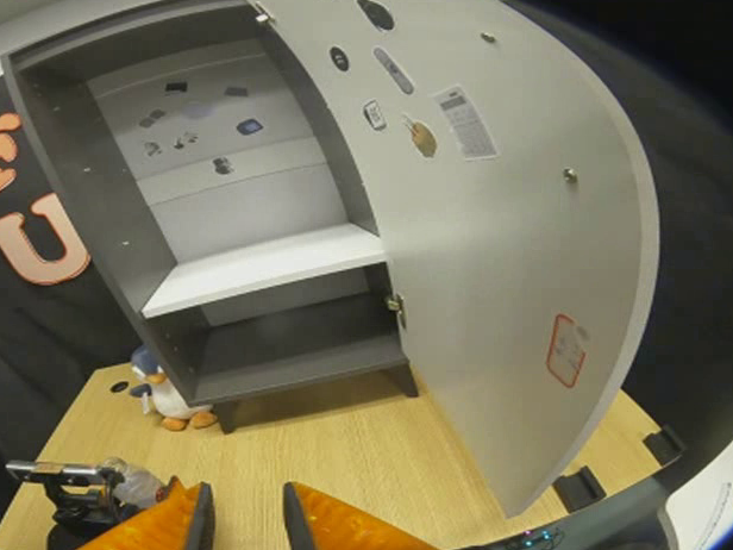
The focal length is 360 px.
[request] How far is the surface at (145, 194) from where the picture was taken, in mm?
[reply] Seen from the camera, the surface at (145, 194) lies at a depth of 677 millimetres.
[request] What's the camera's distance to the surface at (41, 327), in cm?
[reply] In this image, the depth of the surface at (41, 327) is roughly 77.7 centimetres.
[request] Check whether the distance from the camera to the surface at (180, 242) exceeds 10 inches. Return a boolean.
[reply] True
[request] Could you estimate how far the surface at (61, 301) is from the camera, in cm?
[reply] The distance between the lens and the surface at (61, 301) is 79.1 centimetres.
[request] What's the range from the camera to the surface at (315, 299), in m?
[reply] The surface at (315, 299) lies at roughly 0.906 metres from the camera.
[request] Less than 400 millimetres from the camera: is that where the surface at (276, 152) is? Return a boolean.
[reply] False
